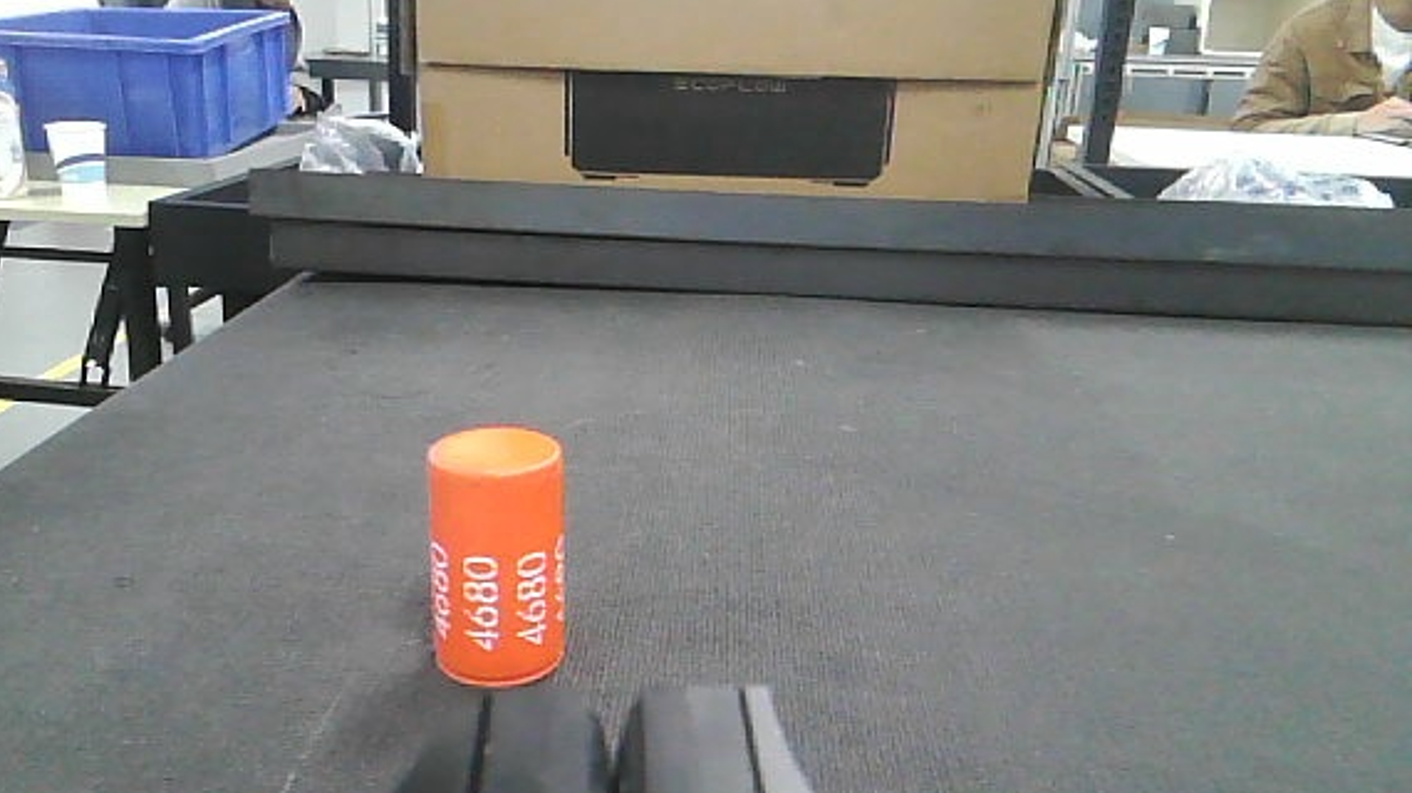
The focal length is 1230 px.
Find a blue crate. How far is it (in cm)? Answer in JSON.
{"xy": [130, 78], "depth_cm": 152.6}
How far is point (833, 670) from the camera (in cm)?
43.4
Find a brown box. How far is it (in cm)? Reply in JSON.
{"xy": [734, 33], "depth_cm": 89.5}
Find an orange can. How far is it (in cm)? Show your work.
Position in the image: (499, 556)
Opposite edges: (429, 559), (563, 555)
Apparent span = √((563 - 429)² + (559 - 555)²) = 134 px
Physical span ≈ 4.5 cm
Depth = focal length × physical span / apparent span = 1230 × 4.5 / 134 = 41.3 cm
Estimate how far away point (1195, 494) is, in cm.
59.5
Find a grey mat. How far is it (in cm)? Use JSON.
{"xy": [1016, 571], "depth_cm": 51.4}
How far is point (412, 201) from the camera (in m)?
0.933
